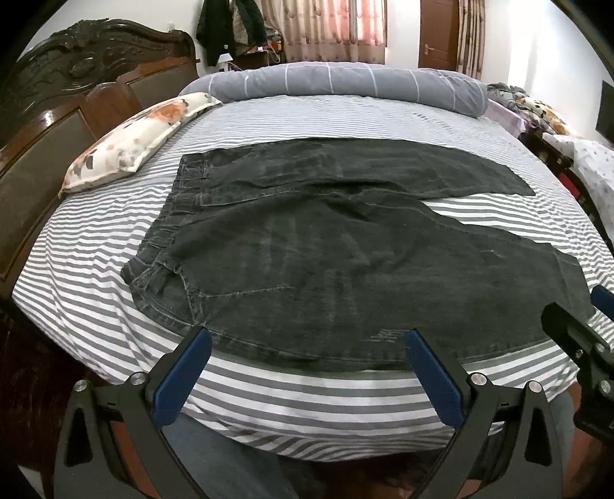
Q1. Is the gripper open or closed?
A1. The gripper is open.

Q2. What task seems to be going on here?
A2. It looks like a pair of dark jeans laid out on a bed is being folded.

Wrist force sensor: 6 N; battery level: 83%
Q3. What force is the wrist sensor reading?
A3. The wrist force sensor reads 6 N.

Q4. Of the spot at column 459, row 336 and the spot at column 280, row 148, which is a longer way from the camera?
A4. spot at column 280, row 148

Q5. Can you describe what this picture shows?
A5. A pair of dark jeans lies on a bed with a striped sheet, with a carved wooden headboard and a floral pillow on the left, a rolled grey bundle behind, and black gripper fingers with blue pads in the foreground.

